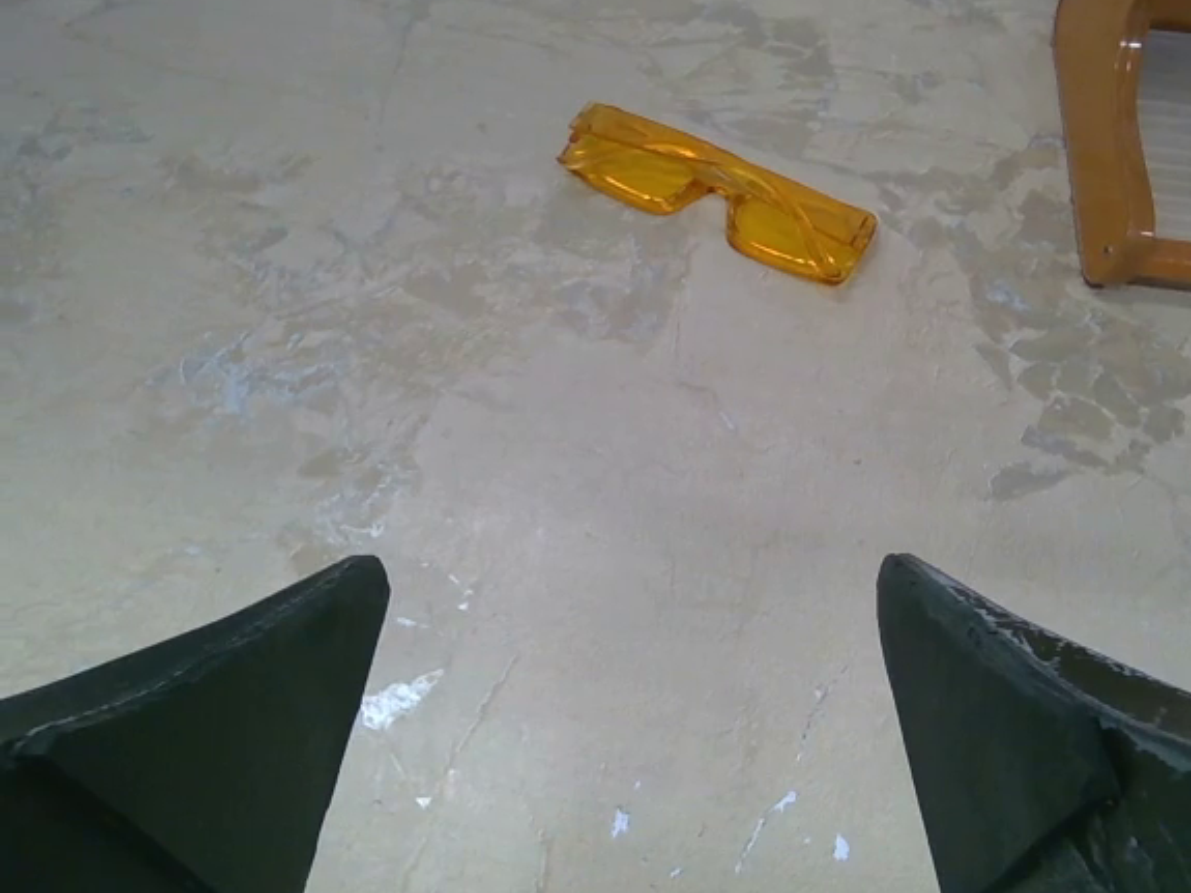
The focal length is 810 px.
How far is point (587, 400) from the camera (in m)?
0.326
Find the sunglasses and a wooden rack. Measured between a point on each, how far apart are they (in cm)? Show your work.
Sunglasses: at (715, 193), depth ≈ 37.6 cm
Wooden rack: at (1109, 121), depth ≈ 35.1 cm
Difference across the image ≈ 17.4 cm
Depth difference = 37.6 - 35.1 = 2.5 cm
Total distance = √(difference across the image² + depth difference²) = √(17.4² + 2.5²) = 17.6 cm
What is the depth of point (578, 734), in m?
0.270
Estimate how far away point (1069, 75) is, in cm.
40.0
